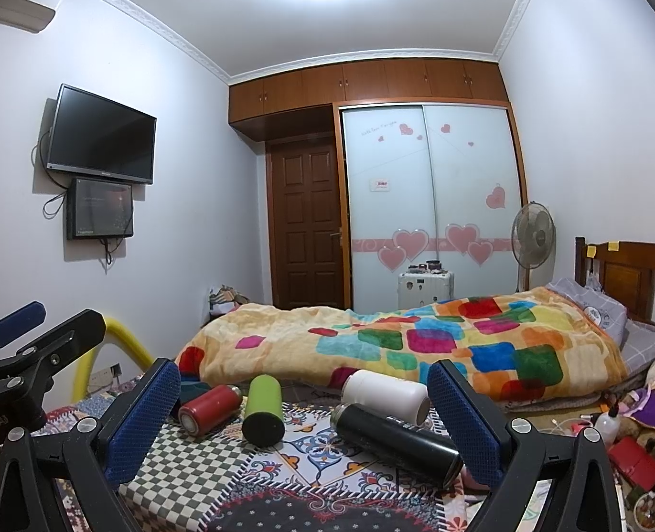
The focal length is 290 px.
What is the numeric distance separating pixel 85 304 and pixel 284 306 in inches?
88.84

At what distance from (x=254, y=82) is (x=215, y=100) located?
0.439 meters

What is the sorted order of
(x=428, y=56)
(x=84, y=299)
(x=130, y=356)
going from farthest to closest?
(x=428, y=56)
(x=130, y=356)
(x=84, y=299)

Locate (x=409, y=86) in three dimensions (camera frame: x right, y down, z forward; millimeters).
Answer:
(714, -1508, 2092)

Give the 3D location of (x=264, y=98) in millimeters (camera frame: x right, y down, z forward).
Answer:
(-541, -1557, 2367)

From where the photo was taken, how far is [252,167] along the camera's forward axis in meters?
2.966

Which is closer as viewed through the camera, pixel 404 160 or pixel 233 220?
pixel 404 160

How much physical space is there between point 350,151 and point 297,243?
3.837 ft

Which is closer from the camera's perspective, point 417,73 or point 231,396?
point 231,396

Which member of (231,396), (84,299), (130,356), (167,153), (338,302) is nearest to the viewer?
(231,396)

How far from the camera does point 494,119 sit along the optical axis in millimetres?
1972

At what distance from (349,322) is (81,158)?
1.459 m

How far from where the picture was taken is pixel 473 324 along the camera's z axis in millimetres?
1000

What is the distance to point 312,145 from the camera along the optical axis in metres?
2.965

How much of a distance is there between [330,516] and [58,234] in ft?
4.769

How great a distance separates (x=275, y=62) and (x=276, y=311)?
231.7cm

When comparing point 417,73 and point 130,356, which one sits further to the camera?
point 417,73

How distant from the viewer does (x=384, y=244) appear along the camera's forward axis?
7.567 feet

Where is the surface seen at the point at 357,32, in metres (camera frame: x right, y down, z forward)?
(0.285, -1.847, 1.792)

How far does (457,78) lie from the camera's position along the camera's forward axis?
1.986m

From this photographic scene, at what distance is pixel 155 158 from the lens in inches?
61.14

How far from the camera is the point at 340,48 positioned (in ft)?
6.700

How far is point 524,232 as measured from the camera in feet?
5.082
